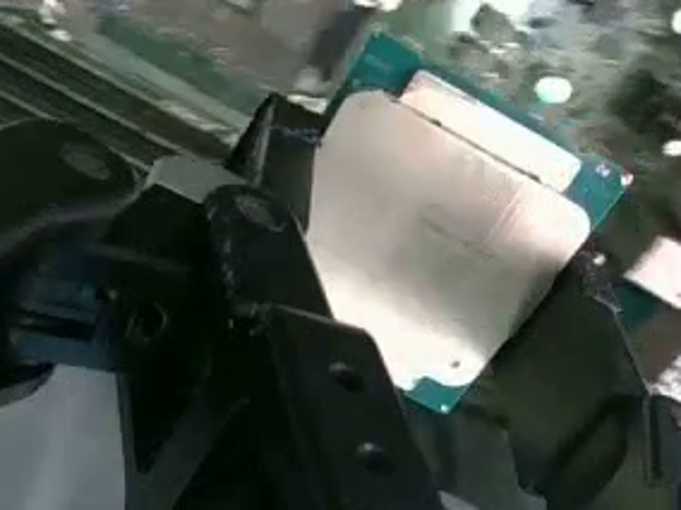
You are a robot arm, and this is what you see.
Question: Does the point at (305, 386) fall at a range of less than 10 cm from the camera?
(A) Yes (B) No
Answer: A

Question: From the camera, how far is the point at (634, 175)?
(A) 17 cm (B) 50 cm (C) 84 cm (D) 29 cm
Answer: D

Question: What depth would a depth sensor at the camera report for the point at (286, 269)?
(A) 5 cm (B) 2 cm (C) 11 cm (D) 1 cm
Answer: C

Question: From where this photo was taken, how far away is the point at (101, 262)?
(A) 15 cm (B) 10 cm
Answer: B

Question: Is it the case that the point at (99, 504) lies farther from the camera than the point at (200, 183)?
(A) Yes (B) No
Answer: A

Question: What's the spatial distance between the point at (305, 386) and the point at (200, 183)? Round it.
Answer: 5 cm.

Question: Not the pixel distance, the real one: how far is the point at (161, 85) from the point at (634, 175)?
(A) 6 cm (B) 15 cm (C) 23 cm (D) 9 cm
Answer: B

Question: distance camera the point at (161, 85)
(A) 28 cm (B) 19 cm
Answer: A

